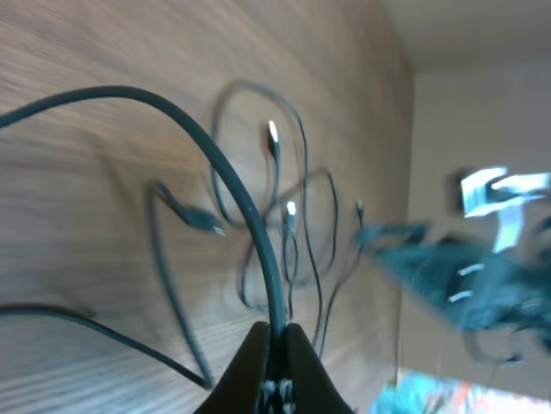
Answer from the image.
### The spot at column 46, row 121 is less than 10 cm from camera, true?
no

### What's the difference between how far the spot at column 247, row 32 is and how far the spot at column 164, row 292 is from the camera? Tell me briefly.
The gap is 6.9 cm.

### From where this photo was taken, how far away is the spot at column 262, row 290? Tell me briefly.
It's about 38.3 cm away.

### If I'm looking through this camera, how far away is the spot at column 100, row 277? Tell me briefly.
I'd say 22.4 cm.

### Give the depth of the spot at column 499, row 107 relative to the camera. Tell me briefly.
Roughly 89.4 cm.

